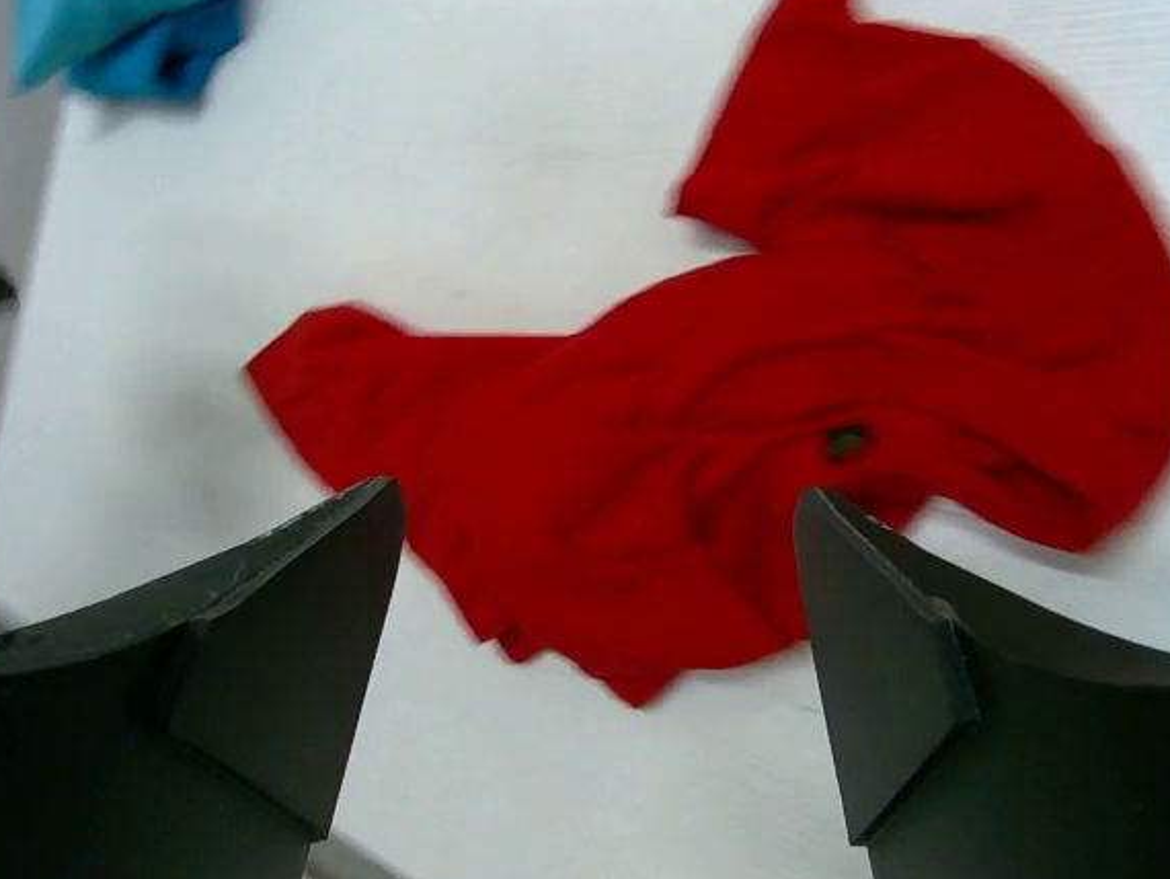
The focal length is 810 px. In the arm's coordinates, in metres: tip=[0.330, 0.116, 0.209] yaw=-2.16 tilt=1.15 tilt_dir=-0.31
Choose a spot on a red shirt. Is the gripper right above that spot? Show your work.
Red shirt: pixel (795, 428)
Where the gripper would land: (879, 538)
Gap right in the image: about -0.024 m
Gap up in the image: about 0.042 m
Image right, in the arm's axes = (cos(yaw), sin(yaw)) = (cos(-2.16), sin(-2.16)) = (-0.556, -0.831)
Image up, in the arm's axes = (-sin(yaw), cos(yaw)) = (0.831, -0.556)
Move = gap right * image right + gap up * image up = -0.024 * (-0.556, -0.831) + 0.042 * (0.831, -0.556) = (0.048, -0.003) m
Target = tip + move = (0.330, 0.116) + (0.048, -0.003) = (0.378, 0.113) m
Distance to move = sqrt(0.048^2 + (-0.003)^2) = 0.048 m
Lined up (within 0.02 m)? 0.048 >= 0.02, so no
